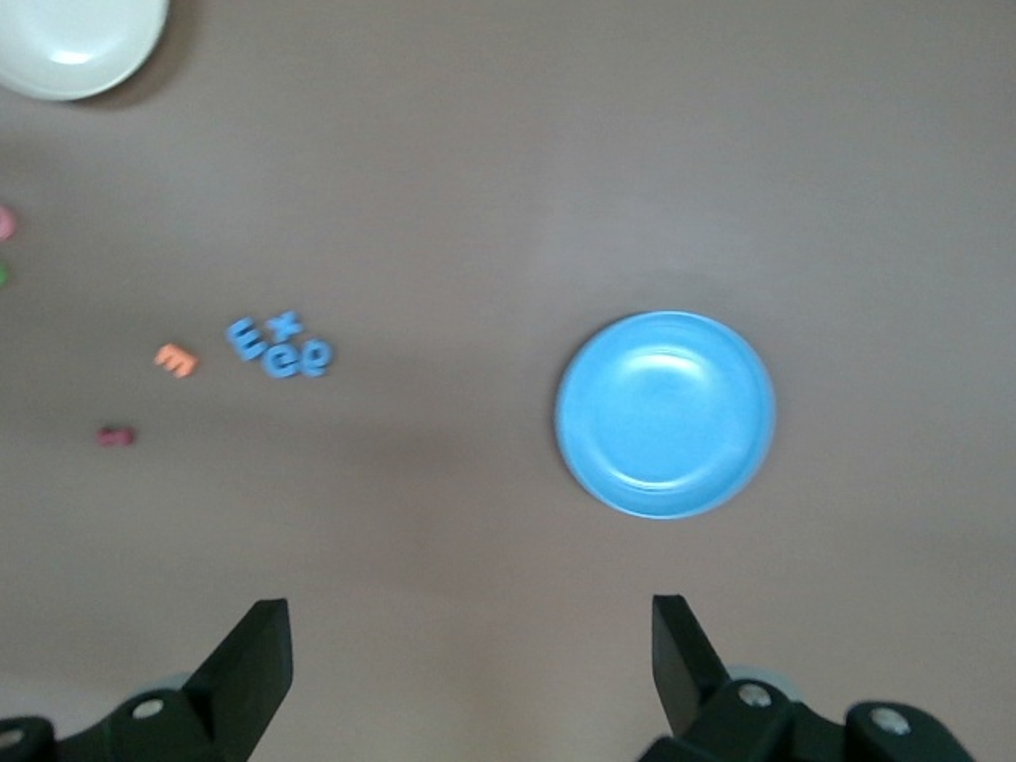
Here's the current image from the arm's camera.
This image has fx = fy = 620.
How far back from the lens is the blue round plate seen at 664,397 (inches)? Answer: 23.2 inches.
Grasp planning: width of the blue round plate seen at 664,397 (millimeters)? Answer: 203 millimeters.
